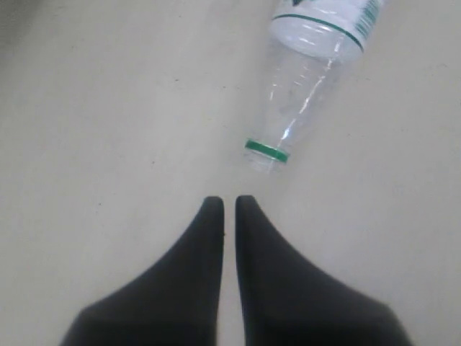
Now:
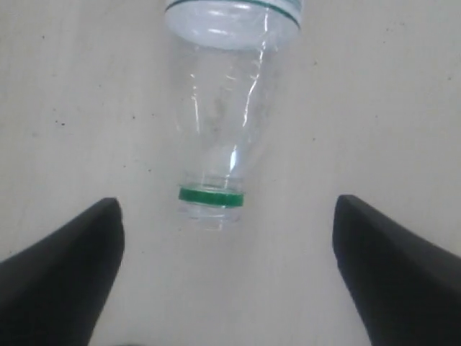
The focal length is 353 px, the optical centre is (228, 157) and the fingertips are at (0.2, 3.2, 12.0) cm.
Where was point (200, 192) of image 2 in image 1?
[260, 145]
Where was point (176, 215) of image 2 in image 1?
[239, 157]
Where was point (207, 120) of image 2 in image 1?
[278, 101]
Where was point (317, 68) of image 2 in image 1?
[368, 82]
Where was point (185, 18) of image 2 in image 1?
[284, 27]
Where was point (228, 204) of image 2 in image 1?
[277, 158]
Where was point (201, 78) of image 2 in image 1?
[282, 71]
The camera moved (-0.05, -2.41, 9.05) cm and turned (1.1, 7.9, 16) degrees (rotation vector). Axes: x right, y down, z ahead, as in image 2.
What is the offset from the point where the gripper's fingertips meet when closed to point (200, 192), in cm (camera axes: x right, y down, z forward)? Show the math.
Match in image 1: (260, 145)
Lens distortion: small
Corrected for the turn = (260, 145) rotated by (-1.1, -7.9, -16) degrees = (208, 150)
Shift in y = 150 - 192 = -42 px
Pixels from centre = 150 - 157 = -7 px
Depth = (focal length * move down - pixels from centre * move ahead) / shift = (353 * (-2.41) - (-7) * 9.05) / (-42) = (-850.73 - (-63.35)) / (-42) = -787.38 / (-42) = 18.7 cm
Right of the camera = (x - centre x) * depth / focal length = (200 - 228) * 18.7 / 353 = -1.5 cm
Down from the camera = (y - centre y) * depth / focal length = (192 - 157) * 18.7 / 353 = 1.9 cm
From the fingertips = (right, down, depth) - fingertips = (-1.5, 1.9, 18.7) - (0.2, 3.2, 12.0) = (-1.7, -1.3, 6.7) cm
Between the fingers? no
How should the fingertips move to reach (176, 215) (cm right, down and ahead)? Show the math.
Match in image 1: (239, 157)
Lens distortion: small
Corrected for the turn = (239, 157) rotated by (-1.1, -7.9, -16) degrees = (191, 167)
Shift in y = 167 - 215 = -48 px
Pixels from centre = 167 - 157 = 10 px
Depth = (focal length * move down - pixels from centre * move ahead) / shift = (353 * (-2.41) - 10 * 9.05) / (-48) = (-850.73 - 90.5) / (-48) = -941.23 / (-48) = 19.6 cm
Right of the camera = (x - centre x) * depth / focal length = (176 - 228) * 19.6 / 353 = -2.9 cm
Down from the camera = (y - centre y) * depth / focal length = (215 - 157) * 19.6 / 353 = 3.2 cm
From the fingertips = (right, down, depth) - fingertips = (-2.9, 3.2, 19.6) - (0.2, 3.2, 12.0) = (-3.1, 0.0, 7.6) cm
Between the fingers? no
